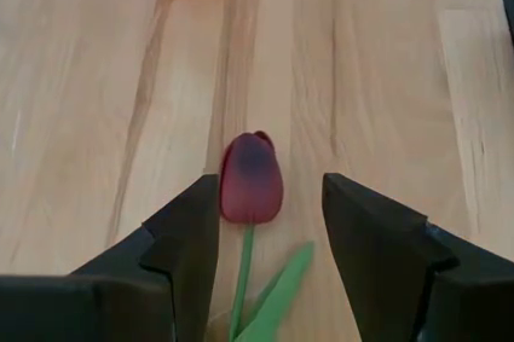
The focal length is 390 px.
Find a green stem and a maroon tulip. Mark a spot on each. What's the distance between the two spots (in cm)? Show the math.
Green stem: pixel (246, 261), depth ~ 20.2 cm
Maroon tulip: pixel (250, 177), depth ~ 18.8 cm
Offset across the image ~ 4.6 cm
Depth offset = 20.2 - 18.8 = 1.4 cm
Straight-line distance = sqrt(offset across the image**2 + depth offset**2) = sqrt(4.6**2 + 1.4**2) = 4.8 cm
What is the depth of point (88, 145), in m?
0.23
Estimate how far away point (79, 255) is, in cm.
20.6
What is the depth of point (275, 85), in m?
0.25
